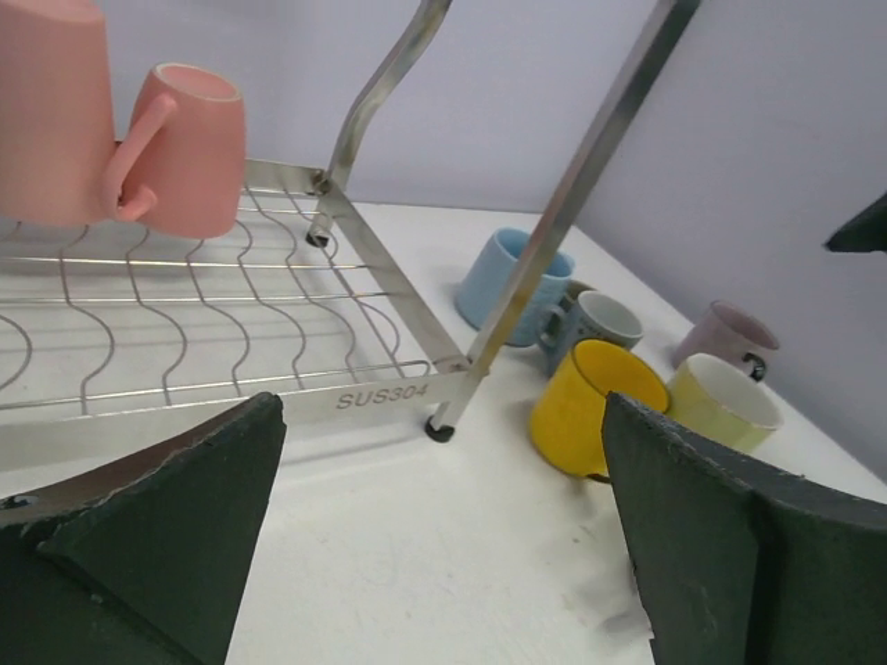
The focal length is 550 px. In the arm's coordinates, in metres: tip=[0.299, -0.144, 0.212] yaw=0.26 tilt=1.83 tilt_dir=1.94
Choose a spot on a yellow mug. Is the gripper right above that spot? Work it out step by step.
Yellow mug: pixel (599, 367)
Going straight down, the gripper lands: below the picture
Error right in the picture ≈ 0.186 m
Error up in the picture ≈ 0.262 m
Picture right, in the arm's axes = (cos(yaw), sin(yaw)) = (cos(0.26), sin(0.26)) = (0.966, 0.257)
Picture up, in the arm's axes = (-sin(yaw), cos(yaw)) = (-0.257, 0.966)
Move = error right * picture right + error up * picture up = 0.186 * (0.966, 0.257) + 0.262 * (-0.257, 0.966) = (0.112, 0.301) m
New position = tip + move = (0.299, -0.144) + (0.112, 0.301) = (0.411, 0.157) m
Distance to move = sqrt(0.112^2 + 0.301^2) = 0.321 m
Lined up (within 0.02 m)? 0.321 >= 0.02, so no
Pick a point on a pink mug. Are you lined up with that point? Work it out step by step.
Pink mug: pixel (173, 176)
Going straight down, the gripper lands: below the picture
Error right in the picture ≈ -0.174 m
Error up in the picture ≈ 0.257 m
Picture right, in the arm's axes = (cos(yaw), sin(yaw)) = (cos(0.26), sin(0.26)) = (0.966, 0.257)
Picture up, in the arm's axes = (-sin(yaw), cos(yaw)) = (-0.257, 0.966)
Move = error right * picture right + error up * picture up = -0.174 * (0.966, 0.257) + 0.257 * (-0.257, 0.966) = (-0.234, 0.204) m
New position = tip + move = (0.299, -0.144) + (-0.234, 0.204) = (0.065, 0.060) m
Distance to move = sqrt((-0.234)^2 + 0.204^2) = 0.310 m
Lined up (within 0.02 m)? 0.310 >= 0.02, so no
